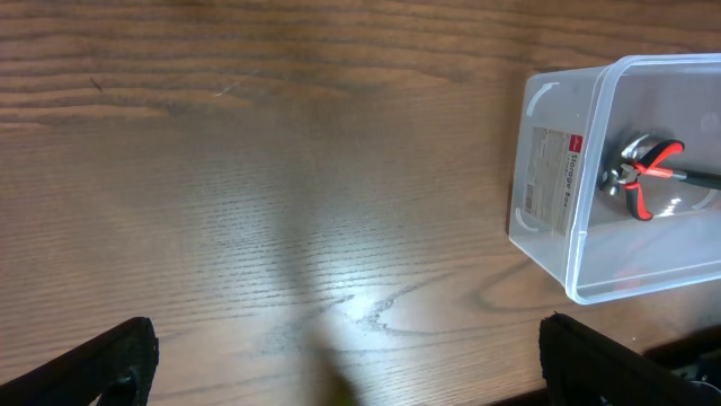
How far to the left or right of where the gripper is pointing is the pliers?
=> right by 30.6 cm
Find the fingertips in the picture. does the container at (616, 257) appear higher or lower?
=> higher
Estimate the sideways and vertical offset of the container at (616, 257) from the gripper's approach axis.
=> right by 29.7 cm, then down by 16.9 cm
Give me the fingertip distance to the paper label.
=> approximately 25.7 cm
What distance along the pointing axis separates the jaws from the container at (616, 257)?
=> approximately 28.4 cm
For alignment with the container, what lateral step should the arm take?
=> right by 29.7 cm
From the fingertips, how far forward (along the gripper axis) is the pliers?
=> approximately 27.9 cm
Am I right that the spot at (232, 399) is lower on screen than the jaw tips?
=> yes
